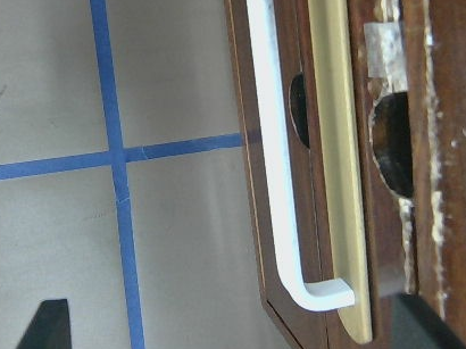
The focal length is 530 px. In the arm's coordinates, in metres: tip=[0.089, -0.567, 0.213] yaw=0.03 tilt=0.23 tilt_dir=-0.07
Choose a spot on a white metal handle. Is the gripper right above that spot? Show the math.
White metal handle: at (333, 293)
Where the gripper would land: (136, 162)
Error right in the image ~ 0.065 m
Error up in the image ~ -0.029 m
Image right, in the arm's axes = (cos(yaw), sin(yaw)) = (cos(0.03), sin(0.03)) = (1.000, 0.030)
Image up, in the arm's axes = (-sin(yaw), cos(yaw)) = (-0.030, 1.000)
Move = error right * image right + error up * image up = 0.065 * (1.000, 0.030) + (-0.029) * (-0.030, 1.000) = (0.066, -0.027) m
Target = tip + move = (0.089, -0.567) + (0.066, -0.027) = (0.155, -0.594) m
Distance to move = sqrt(0.066**2 + (-0.027)**2) = 0.071 m
Lined up (within 0.02 m)? 0.071 >= 0.02, so no
